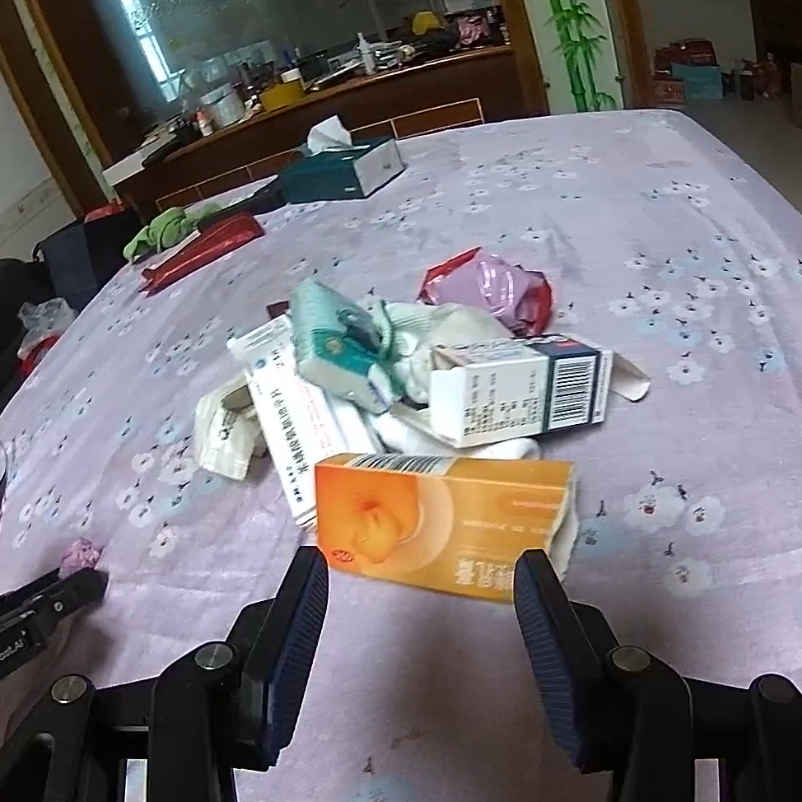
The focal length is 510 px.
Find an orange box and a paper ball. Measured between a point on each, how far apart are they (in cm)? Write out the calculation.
Orange box: at (441, 524), depth ~ 18.8 cm
Paper ball: at (81, 555), depth ~ 27.1 cm
Difference in the image plane ~ 23.5 cm
Depth difference = 27.1 - 18.8 = 8.3 cm
Straight-line distance = sqrt(difference in the image plane**2 + depth difference**2) = sqrt(23.5**2 + 8.3**2) = 24.9 cm
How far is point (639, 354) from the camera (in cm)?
26.1
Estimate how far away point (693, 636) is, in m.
0.155
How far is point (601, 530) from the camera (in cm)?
19.8
